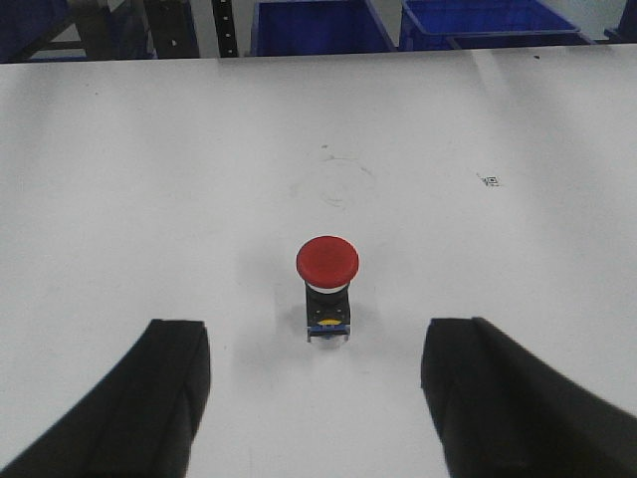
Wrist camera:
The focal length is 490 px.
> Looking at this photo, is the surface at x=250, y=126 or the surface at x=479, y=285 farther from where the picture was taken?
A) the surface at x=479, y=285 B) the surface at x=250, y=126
B)
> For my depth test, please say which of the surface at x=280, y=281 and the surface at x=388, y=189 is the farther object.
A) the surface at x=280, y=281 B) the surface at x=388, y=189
B)
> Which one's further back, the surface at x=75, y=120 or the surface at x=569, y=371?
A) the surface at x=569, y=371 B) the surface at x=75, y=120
B)
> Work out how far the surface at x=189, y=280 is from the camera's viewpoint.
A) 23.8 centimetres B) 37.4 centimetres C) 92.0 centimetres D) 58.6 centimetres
B)
